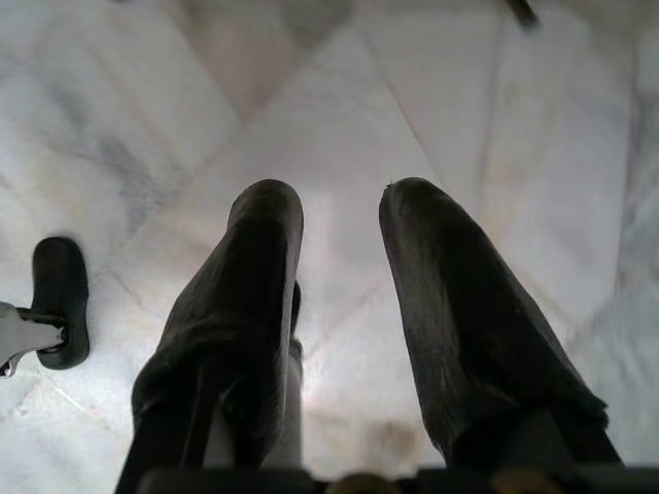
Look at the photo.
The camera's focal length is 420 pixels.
distance from camera to the marble floor at (340, 113): 64.3 cm.
farther from lens, pixel (24, 446) or pixel (542, 470): Pixel (24, 446).
depth of pixel (45, 316): 56.1 cm.
front-most of pixel (577, 413), pixel (116, 310): Pixel (577, 413).
pixel (485, 201) range from camera: 66.5 cm.
estimated depth of pixel (600, 392): 70.8 cm.
real distance pixel (600, 392) to pixel (24, 446): 95.0 cm.
